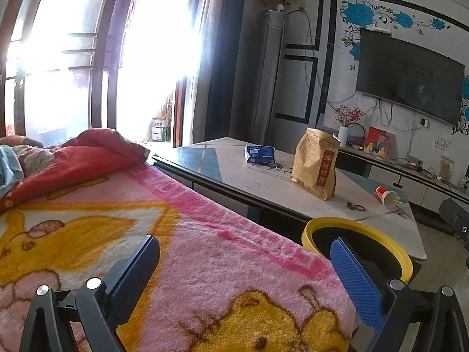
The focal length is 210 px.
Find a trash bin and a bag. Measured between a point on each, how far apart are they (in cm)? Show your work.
Trash bin: pixel (390, 245), depth ≈ 42.5 cm
Bag: pixel (316, 168), depth ≈ 78.5 cm
Gap in the image plane ≈ 23.1 cm
Depth gap = 78.5 − 42.5 = 36.0 cm
Straight-line distance = √(gap in the image plane² + depth gap²) = √(23.1² + 36.0²) = 42.8 cm
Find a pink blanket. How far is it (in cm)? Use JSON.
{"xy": [164, 251], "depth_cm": 27.1}
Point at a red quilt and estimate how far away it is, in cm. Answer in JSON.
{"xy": [75, 161], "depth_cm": 39.3}
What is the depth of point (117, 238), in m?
0.269
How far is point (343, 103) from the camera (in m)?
2.044
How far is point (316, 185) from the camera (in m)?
0.807
